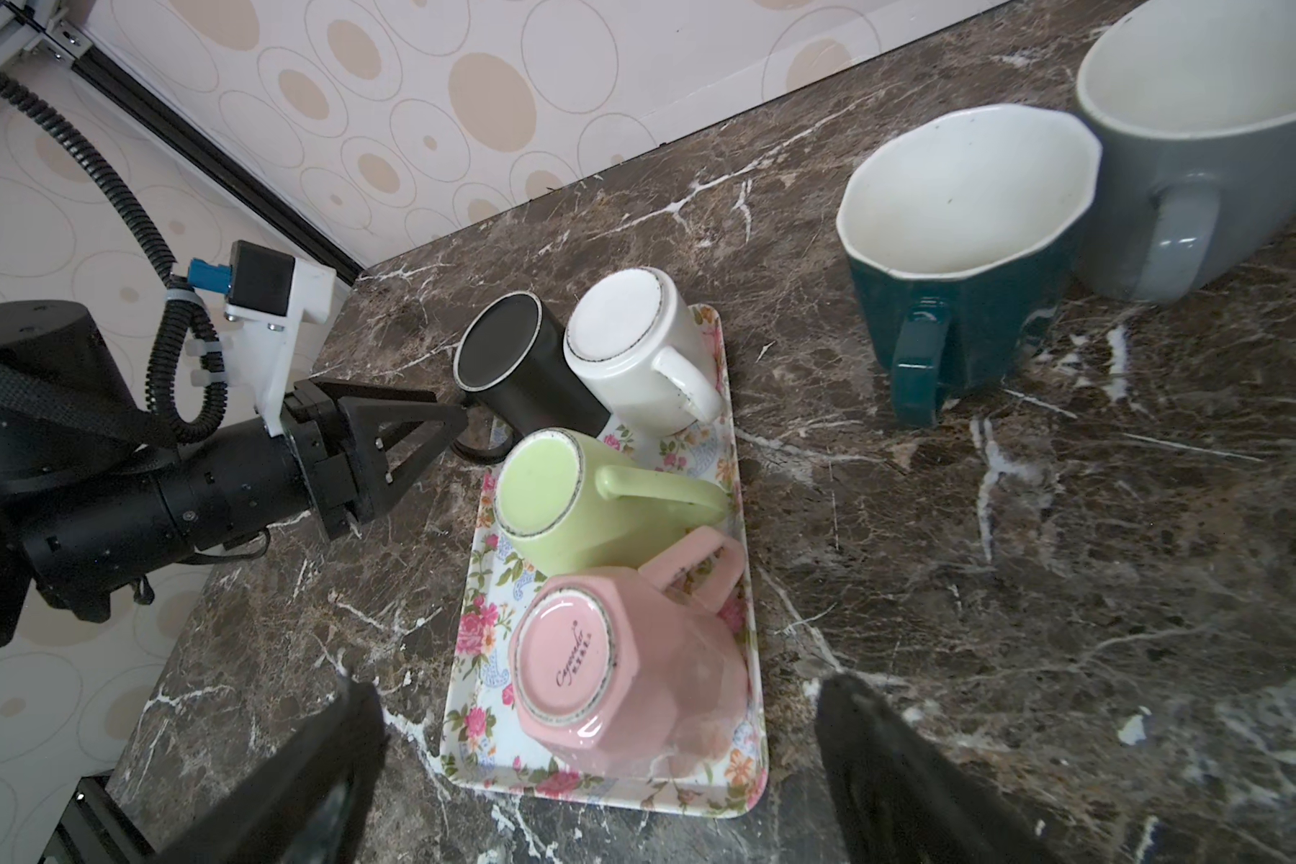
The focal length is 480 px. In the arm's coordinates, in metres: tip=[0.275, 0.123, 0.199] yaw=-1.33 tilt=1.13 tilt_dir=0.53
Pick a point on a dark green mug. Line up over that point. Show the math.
Dark green mug: at (967, 202)
Going straight down, the gripper lands at: (807, 747)
Error right in the picture ≈ 0.132 m
Error up in the picture ≈ 0.203 m
Picture right, in the arm's axes = (cos(yaw), sin(yaw)) = (cos(-1.33), sin(-1.33)) = (0.238, -0.971)
Picture up, in the arm's axes = (-sin(yaw), cos(yaw)) = (0.971, 0.238)
Move = error right * picture right + error up * picture up = 0.132 * (0.238, -0.971) + 0.203 * (0.971, 0.238) = (0.229, -0.080) m
Target = tip + move = (0.275, 0.123) + (0.229, -0.080) = (0.504, 0.043) m
Length of the move = sqrt(0.229^2 + (-0.080)^2) = 0.243 m
Lined up before moving (within 0.02 m)? 0.243 >= 0.02, so no
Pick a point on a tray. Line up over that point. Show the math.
Tray: at (492, 757)
Going straight down, the gripper lands at: (807, 747)
Error right in the picture ≈ -0.192 m
Error up in the picture ≈ -0.003 m
Picture right, in the arm's axes = (cos(yaw), sin(yaw)) = (cos(-1.33), sin(-1.33)) = (0.238, -0.971)
Picture up, in the arm's axes = (-sin(yaw), cos(yaw)) = (0.971, 0.238)
Move = error right * picture right + error up * picture up = -0.192 * (0.238, -0.971) + (-0.003) * (0.971, 0.238) = (-0.049, 0.186) m
Target = tip + move = (0.275, 0.123) + (-0.049, 0.186) = (0.226, 0.309) m
Length of the move = sqrt((-0.049)^2 + 0.186^2) = 0.192 m
Lined up before moving (within 0.02 m)? 0.192 >= 0.02, so no
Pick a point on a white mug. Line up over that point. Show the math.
White mug: at (636, 349)
Going straight down, the gripper lands at: (807, 747)
Error right in the picture ≈ -0.039 m
Error up in the picture ≈ 0.184 m
Picture right, in the arm's axes = (cos(yaw), sin(yaw)) = (cos(-1.33), sin(-1.33)) = (0.238, -0.971)
Picture up, in the arm's axes = (-sin(yaw), cos(yaw)) = (0.971, 0.238)
Move = error right * picture right + error up * picture up = -0.039 * (0.238, -0.971) + 0.184 * (0.971, 0.238) = (0.169, 0.082) m
Target = tip + move = (0.275, 0.123) + (0.169, 0.082) = (0.444, 0.205) m
Length of the move = sqrt(0.169^2 + 0.082^2) = 0.188 m
Lined up before moving (within 0.02 m)? 0.188 >= 0.02, so no
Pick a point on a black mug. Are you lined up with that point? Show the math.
Black mug: at (511, 370)
Going straight down, the gripper lands at: (807, 747)
Error right in the picture ≈ -0.119 m
Error up in the picture ≈ 0.190 m
Picture right, in the arm's axes = (cos(yaw), sin(yaw)) = (cos(-1.33), sin(-1.33)) = (0.238, -0.971)
Picture up, in the arm's axes = (-sin(yaw), cos(yaw)) = (0.971, 0.238)
Move = error right * picture right + error up * picture up = -0.119 * (0.238, -0.971) + 0.190 * (0.971, 0.238) = (0.156, 0.161) m
Target = tip + move = (0.275, 0.123) + (0.156, 0.161) = (0.431, 0.284) m
Length of the move = sqrt(0.156^2 + 0.161^2) = 0.224 m
Lined up (within 0.02 m)? 0.224 >= 0.02, so no
